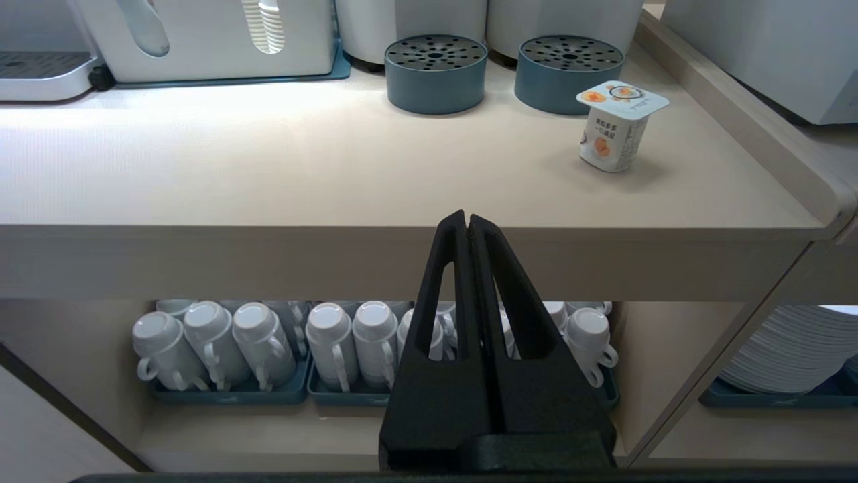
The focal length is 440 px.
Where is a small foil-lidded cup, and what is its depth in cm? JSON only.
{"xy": [624, 104], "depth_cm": 38.1}
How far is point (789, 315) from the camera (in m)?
0.643
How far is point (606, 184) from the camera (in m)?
0.398
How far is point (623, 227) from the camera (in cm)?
35.4
